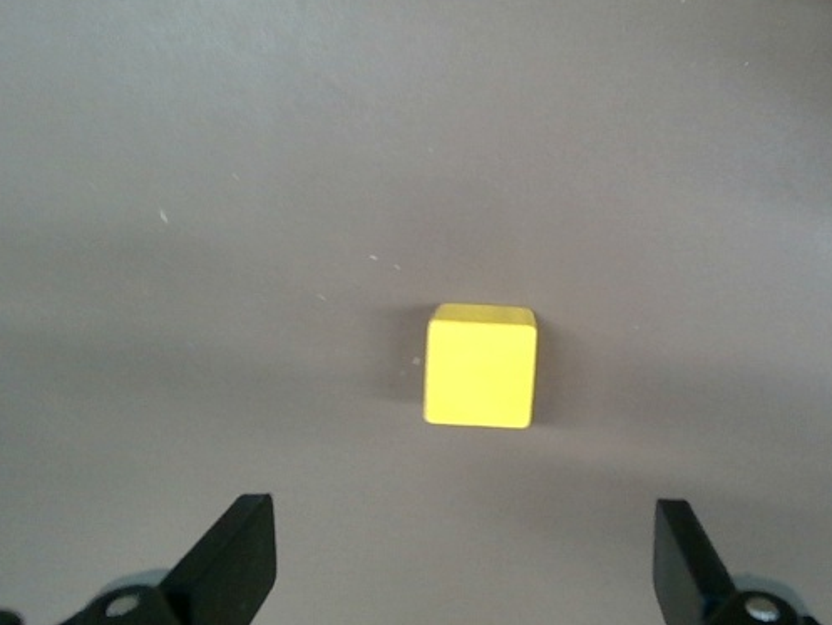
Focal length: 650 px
breadth of the yellow block = 1.9 inches
depth at the yellow block = 11.7 inches
